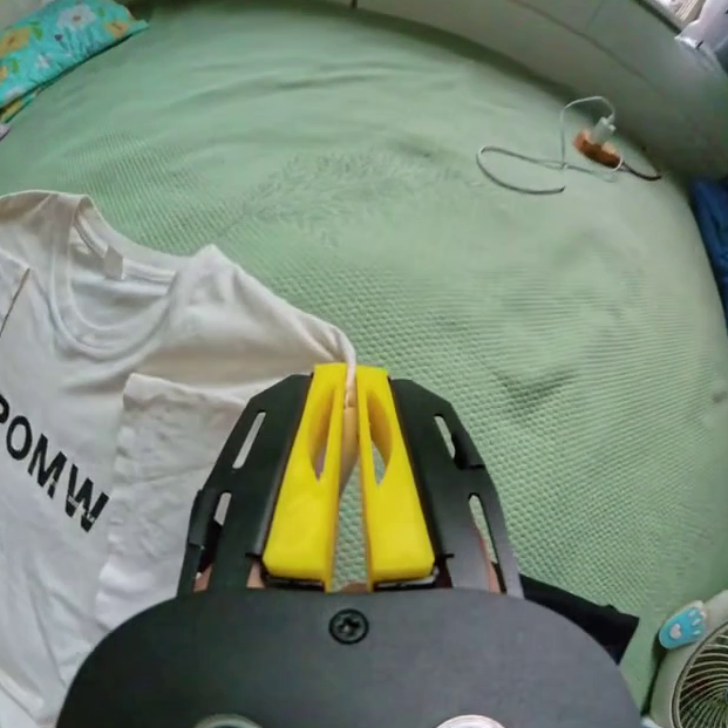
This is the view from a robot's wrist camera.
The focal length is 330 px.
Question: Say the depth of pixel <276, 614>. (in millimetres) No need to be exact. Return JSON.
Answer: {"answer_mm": 44}

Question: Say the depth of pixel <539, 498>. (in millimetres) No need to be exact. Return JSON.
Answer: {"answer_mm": 238}

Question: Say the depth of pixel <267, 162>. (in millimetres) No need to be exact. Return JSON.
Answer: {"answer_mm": 326}

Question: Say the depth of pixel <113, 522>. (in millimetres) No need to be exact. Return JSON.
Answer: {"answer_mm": 184}

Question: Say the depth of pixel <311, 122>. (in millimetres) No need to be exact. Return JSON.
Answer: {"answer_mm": 369}

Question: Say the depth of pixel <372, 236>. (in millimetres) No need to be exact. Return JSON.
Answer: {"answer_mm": 306}

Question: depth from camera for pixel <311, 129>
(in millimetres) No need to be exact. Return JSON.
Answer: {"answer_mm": 363}

